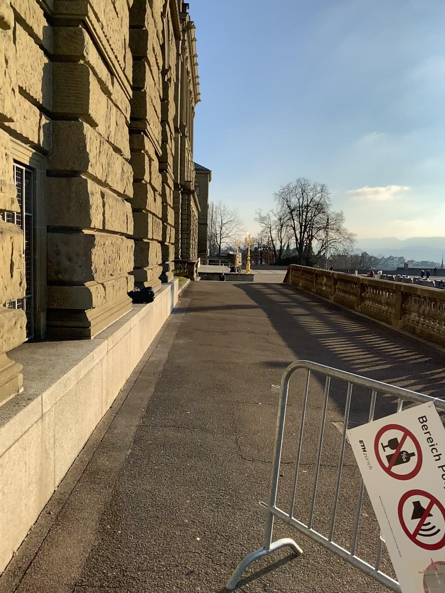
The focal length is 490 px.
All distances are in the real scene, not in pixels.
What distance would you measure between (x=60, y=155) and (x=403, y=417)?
3795mm

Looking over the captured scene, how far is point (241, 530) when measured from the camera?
284 centimetres

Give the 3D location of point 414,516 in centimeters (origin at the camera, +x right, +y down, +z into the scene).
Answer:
(75, 88, 190)

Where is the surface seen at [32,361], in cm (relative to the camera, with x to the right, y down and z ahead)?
(-123, 46, 318)

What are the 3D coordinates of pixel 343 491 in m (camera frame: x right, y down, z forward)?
(0.82, 1.36, 3.31)

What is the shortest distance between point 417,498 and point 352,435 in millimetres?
349

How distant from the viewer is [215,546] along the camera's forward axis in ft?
8.81

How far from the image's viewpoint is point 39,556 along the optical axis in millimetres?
2502

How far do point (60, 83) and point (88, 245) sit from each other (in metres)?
1.47

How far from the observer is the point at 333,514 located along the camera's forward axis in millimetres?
3082

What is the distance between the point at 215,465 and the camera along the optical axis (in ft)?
11.9

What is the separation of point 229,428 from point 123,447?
3.18 ft

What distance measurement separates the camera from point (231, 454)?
3.83 metres

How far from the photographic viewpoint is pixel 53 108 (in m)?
4.39

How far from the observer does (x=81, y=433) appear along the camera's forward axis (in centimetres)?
344

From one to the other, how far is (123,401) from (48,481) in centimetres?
200

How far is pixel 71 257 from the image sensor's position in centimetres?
458

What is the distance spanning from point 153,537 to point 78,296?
2519 mm
